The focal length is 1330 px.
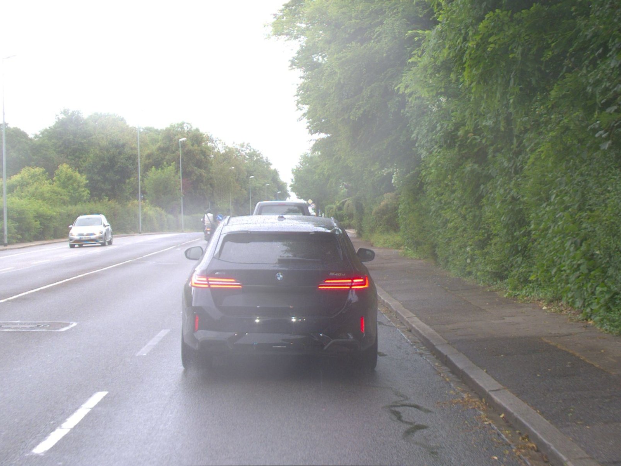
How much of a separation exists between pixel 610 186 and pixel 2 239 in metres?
62.4

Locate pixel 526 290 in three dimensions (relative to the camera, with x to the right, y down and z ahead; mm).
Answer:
(3492, 918, 21570)

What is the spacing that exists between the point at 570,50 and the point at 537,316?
537 centimetres

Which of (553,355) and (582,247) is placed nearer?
(553,355)

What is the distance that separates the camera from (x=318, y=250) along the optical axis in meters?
11.7

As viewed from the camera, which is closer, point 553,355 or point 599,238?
point 553,355

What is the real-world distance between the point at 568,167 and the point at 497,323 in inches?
92.4

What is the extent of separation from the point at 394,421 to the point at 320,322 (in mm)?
1062

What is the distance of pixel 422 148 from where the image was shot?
31.2 m

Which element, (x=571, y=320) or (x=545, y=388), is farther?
(x=571, y=320)

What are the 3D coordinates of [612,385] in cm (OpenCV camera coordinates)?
(251, 126, 1109)

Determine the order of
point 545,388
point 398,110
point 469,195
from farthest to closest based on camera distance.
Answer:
point 398,110 > point 469,195 > point 545,388

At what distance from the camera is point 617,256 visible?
1443cm

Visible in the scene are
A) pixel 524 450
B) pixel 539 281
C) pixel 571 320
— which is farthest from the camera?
pixel 539 281

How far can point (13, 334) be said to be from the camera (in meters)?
16.5

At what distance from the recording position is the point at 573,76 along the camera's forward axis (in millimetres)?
14789

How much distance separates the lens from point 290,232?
1168 cm

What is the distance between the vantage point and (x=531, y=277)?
69.5ft

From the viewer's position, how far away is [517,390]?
35.9 feet

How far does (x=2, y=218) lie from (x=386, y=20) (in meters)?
47.1

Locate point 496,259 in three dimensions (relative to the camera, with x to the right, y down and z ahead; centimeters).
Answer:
(327, 47, 2341)

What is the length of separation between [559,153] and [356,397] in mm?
7128

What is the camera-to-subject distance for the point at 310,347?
38.1 ft
